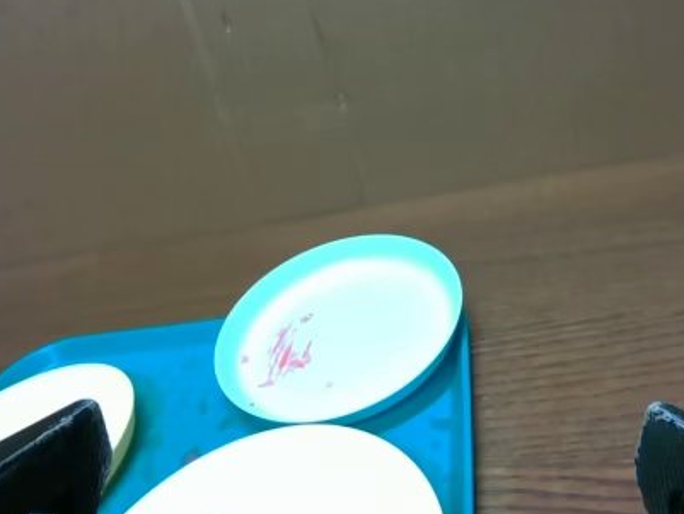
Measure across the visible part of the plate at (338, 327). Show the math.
True size ≈ 18.0 cm
Opposite edges: (224, 390), (456, 274)
Size in pixels = √((456 − 224)² + (390 − 274)²) = 259 px
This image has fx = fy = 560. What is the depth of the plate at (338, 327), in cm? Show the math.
Distance = focal length × true size ÷ size in pixels = 560 × 18.0 ÷ 259 = 38.9 cm
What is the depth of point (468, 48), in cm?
55.3
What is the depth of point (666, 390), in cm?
30.4
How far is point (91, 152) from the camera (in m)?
0.69
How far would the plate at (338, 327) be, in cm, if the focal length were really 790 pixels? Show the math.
Distance = focal length × true size ÷ size in pixels = 790 × 18.0 ÷ 259 = 54.9 cm
